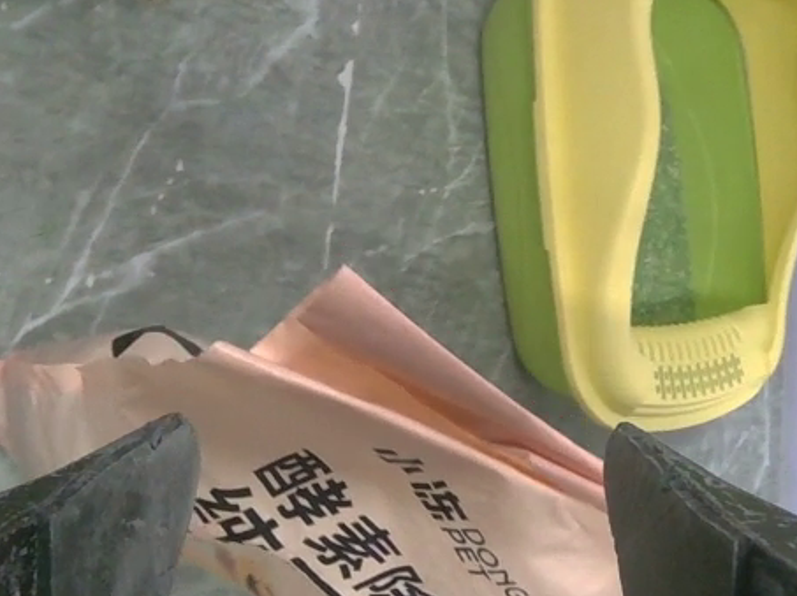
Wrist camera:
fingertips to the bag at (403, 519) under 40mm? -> No.
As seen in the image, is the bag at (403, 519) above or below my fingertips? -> Below.
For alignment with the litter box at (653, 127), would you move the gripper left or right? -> Right.
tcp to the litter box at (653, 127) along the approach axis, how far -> 315mm.
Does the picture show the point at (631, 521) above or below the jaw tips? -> Below.
